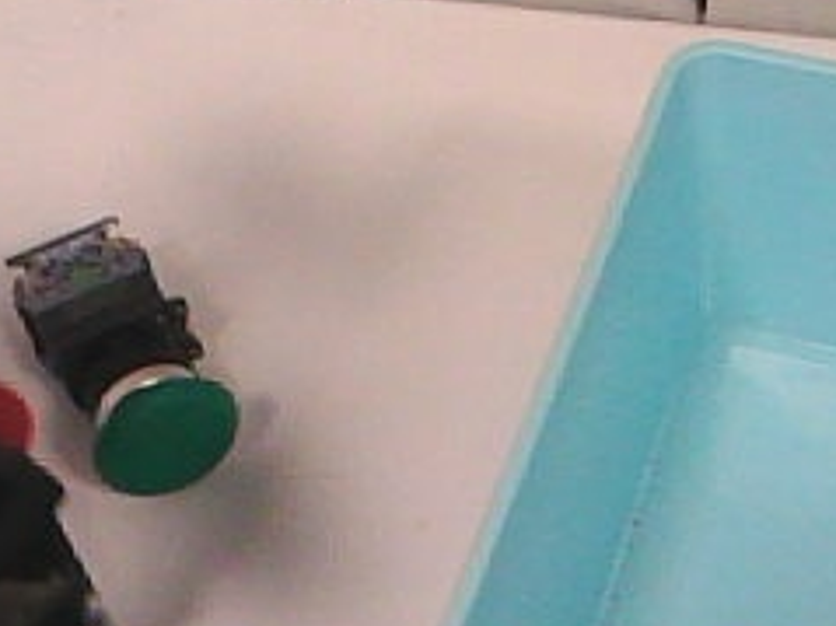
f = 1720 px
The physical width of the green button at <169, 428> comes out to 0.036 m.
